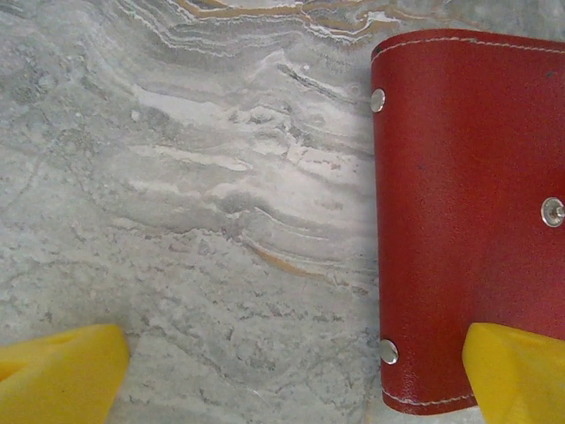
Prompt: Gripper-to-red wallet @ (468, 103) alignment offset, please. Use millimetres. Tell me briefly.
Response: Approximately 48mm to the right and 58mm up.

Prompt: Measured only along the gripper's pointing direction, how far away from the fingertips is the red wallet? Use millimetres. Tell me briefly.
Response: Still 30mm.

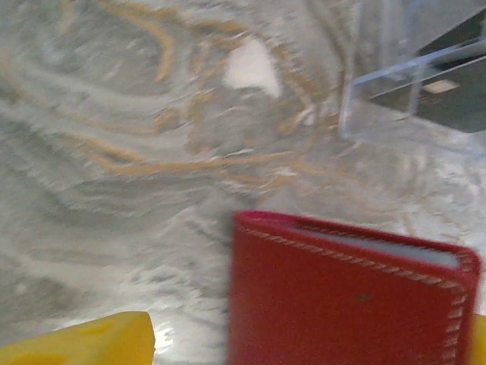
Prompt: Gripper-to-red wallet alignment offset, please. Use millimetres. Tell me briefly.
Response: Approximately 14mm to the right and 0mm up.

